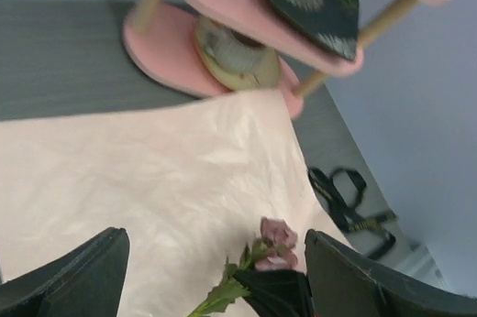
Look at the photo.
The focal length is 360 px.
Where's the paper at (113, 177) relative to the claw, left or right? Answer: I'm going with left.
How far ahead along the tool axis is the mauve blooms at (276, 234) from the TCP, in cm? Answer: About 19.2 centimetres along the axis.
What's the depth to the paper at (113, 177), in cm? Answer: Close to 53.8 centimetres.
How far do the fingertips need to slide left or right to match up with the mauve blooms at (276, 234), in cm? Answer: It's 7.9 centimetres right.
